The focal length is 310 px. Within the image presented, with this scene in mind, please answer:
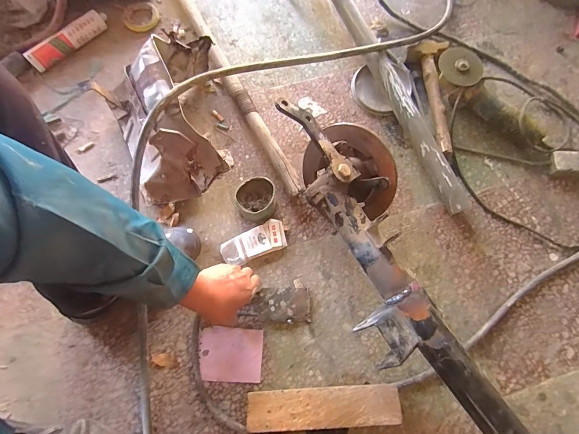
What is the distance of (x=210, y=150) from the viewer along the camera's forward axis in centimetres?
62.8

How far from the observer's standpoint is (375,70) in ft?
2.545

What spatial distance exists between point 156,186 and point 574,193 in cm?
96.9

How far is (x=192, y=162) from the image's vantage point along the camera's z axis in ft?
2.126

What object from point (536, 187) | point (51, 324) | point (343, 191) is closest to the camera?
point (343, 191)

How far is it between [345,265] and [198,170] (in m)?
0.372

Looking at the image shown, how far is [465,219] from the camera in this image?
71.0 cm

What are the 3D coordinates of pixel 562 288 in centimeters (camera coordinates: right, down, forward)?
(58.9, 15.6, 67.6)

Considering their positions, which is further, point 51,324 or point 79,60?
point 79,60

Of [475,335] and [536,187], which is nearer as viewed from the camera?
[475,335]

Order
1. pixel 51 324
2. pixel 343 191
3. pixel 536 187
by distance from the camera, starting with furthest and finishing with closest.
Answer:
1. pixel 536 187
2. pixel 51 324
3. pixel 343 191

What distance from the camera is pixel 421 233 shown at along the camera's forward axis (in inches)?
27.57

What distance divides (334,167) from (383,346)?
0.372 m

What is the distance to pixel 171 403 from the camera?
1.926ft

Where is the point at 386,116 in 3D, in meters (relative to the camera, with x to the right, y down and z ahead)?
(0.241, -0.250, 0.777)

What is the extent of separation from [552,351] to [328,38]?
0.908m

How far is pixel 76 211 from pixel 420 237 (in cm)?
64.4

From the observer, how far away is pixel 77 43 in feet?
2.621

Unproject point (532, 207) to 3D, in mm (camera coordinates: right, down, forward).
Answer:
(565, -23, 726)

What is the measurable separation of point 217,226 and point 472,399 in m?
0.549

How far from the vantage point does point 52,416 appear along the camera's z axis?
0.577m

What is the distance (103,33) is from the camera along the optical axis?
0.828 m

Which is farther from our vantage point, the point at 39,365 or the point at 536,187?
the point at 536,187
